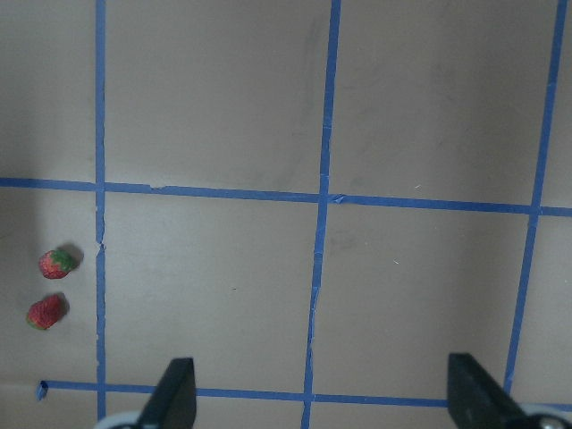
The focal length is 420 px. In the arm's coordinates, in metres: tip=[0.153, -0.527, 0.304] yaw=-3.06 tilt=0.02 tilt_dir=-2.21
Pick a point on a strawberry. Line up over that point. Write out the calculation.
Strawberry: pixel (56, 263)
Spot straight below the gripper: (296, 244)
Offset right in the picture ≈ -0.255 m
Offset up in the picture ≈ -0.009 m
Picture right, in the arm's axes = (cos(yaw), sin(yaw)) = (cos(-3.06), sin(-3.06)) = (-0.997, -0.082)
Picture up, in the arm's axes = (-sin(yaw), cos(yaw)) = (0.082, -0.997)
Move = offset right * picture right + offset up * picture up = -0.255 * (-0.997, -0.082) + (-0.009) * (0.082, -0.997) = (0.253, 0.030) m
Goal = tip + move = (0.153, -0.527) + (0.253, 0.030) = (0.406, -0.497) m
Distance to move = sqrt(0.253^2 + 0.030^2) = 0.255 m
Already lined up (within 0.02 m)? 0.255 >= 0.02, so no
